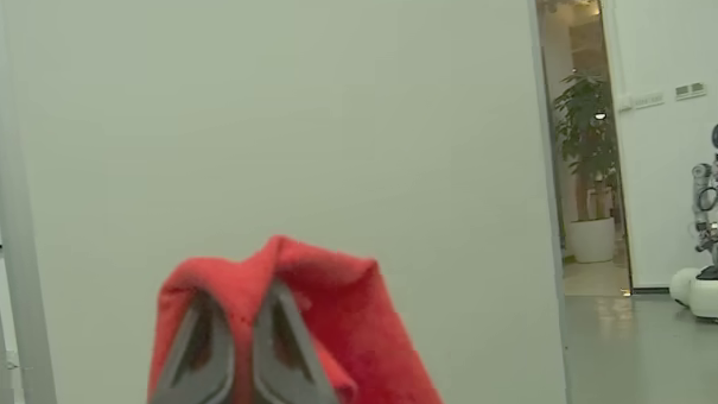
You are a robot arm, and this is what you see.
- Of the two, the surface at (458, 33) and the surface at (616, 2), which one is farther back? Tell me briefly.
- The surface at (616, 2) is the farther one.
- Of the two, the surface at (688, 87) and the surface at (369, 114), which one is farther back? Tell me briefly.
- The surface at (688, 87) is the farther one.
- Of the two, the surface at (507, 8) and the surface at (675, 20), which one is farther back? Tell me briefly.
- The surface at (675, 20) is the farther one.
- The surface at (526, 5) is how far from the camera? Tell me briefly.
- Depth: 112.3 centimetres.
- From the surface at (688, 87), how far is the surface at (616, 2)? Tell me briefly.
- About 70.8 centimetres apart.
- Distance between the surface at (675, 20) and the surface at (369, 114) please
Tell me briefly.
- Approximately 373.6 centimetres.
